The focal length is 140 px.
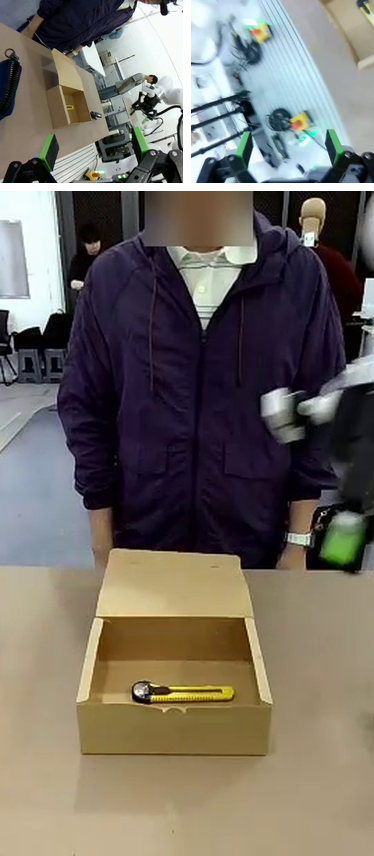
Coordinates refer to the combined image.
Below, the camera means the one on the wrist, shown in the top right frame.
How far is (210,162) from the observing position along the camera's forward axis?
86 millimetres

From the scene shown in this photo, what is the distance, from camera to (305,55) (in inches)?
23.96

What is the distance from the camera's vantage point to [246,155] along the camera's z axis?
113 mm

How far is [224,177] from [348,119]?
416 millimetres

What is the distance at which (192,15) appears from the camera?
447 mm

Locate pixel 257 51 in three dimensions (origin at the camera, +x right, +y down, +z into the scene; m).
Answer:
(-0.147, -0.237, 0.780)

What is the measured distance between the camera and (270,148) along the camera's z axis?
91.5 centimetres

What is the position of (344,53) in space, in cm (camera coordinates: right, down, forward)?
(18.4, -11.4, 37.3)

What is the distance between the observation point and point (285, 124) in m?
0.75

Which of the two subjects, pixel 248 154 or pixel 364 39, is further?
pixel 364 39

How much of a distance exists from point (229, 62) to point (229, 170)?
1009 millimetres

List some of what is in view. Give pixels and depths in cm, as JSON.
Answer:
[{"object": "box", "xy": [348, 27], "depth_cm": 34.3}]

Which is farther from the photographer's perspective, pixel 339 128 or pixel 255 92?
pixel 255 92

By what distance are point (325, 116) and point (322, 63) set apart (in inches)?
11.15

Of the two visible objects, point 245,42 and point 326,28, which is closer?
point 326,28

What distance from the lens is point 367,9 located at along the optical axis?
0.28 meters

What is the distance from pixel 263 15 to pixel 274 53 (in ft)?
0.77

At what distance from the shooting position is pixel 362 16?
30.6 cm
